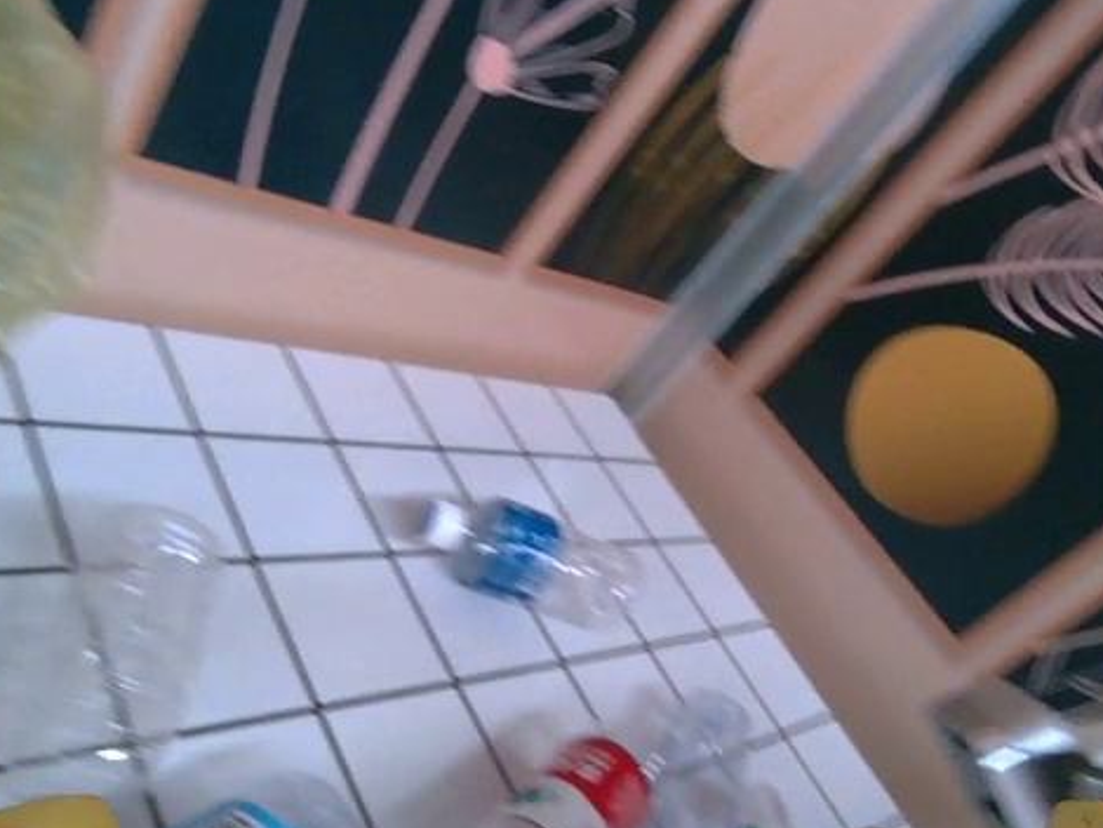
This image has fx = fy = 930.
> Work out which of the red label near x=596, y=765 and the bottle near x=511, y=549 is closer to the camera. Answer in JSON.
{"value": "red label"}
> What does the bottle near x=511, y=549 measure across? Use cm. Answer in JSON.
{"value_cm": 6.0}
